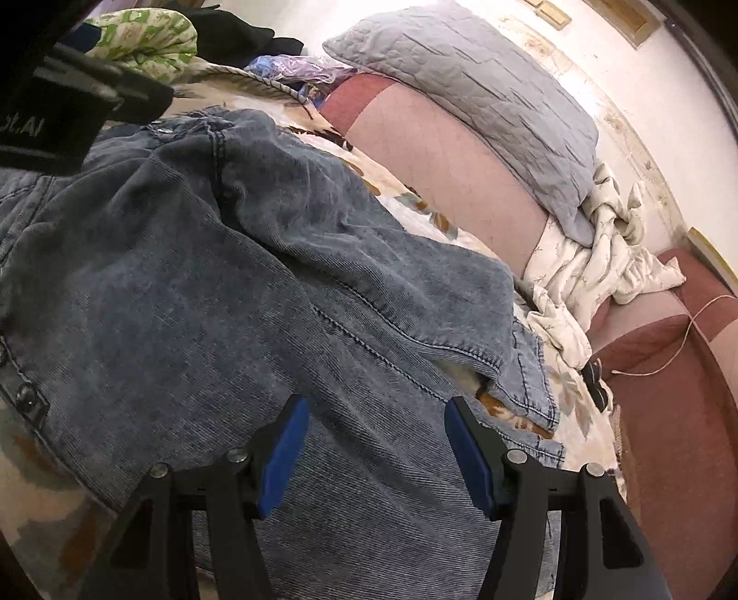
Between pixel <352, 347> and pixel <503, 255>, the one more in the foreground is pixel <352, 347>.
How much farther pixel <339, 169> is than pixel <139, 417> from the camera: 174 mm.
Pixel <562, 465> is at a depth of 238 mm.
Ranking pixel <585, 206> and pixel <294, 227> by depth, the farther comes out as pixel <585, 206>.
